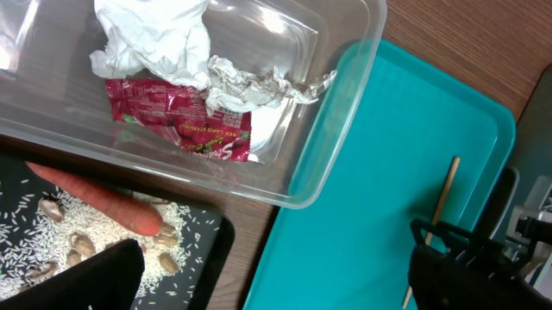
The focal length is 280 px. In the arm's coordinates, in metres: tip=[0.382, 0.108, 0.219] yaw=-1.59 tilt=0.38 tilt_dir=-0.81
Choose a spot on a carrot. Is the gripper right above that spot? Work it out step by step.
Carrot: at (134, 214)
Spot straight below the gripper: (224, 156)
Gap right in the image ≈ -0.085 m
Gap up in the image ≈ -0.057 m
Image right, in the arm's axes = (cos(yaw), sin(yaw)) = (cos(-1.59), sin(-1.59)) = (-0.019, -1.000)
Image up, in the arm's axes = (-sin(yaw), cos(yaw)) = (1.000, -0.019)
Move = gap right × image right + gap up × image up = -0.085 × (-0.019, -1.000) + (-0.057) × (1.000, -0.019) = (-0.055, 0.086) m
New position = tip + move = (0.382, 0.108) + (-0.055, 0.086) = (0.327, 0.194) m
Distance to move = √((-0.055)² + 0.086²) = 0.102 m
Lined up (within 0.02 m)? 0.102 ≥ 0.02, so no
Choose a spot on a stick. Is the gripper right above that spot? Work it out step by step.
Stick: at (453, 169)
Spot straight below the gripper: (224, 156)
Gap right in the image ≈ 0.325 m
Gap up in the image ≈ -0.042 m
Image right, in the arm's axes = (cos(yaw), sin(yaw)) = (cos(-1.59), sin(-1.59)) = (-0.019, -1.000)
Image up, in the arm's axes = (-sin(yaw), cos(yaw)) = (1.000, -0.019)
Move = gap right × image right + gap up × image up = 0.325 × (-0.019, -1.000) + (-0.042) × (1.000, -0.019) = (-0.048, -0.324) m
New position = tip + move = (0.382, 0.108) + (-0.048, -0.324) = (0.334, -0.216) m
Distance to move = √((-0.048)² + (-0.324)²) = 0.328 m
Lined up (within 0.02 m)? 0.328 ≥ 0.02, so no
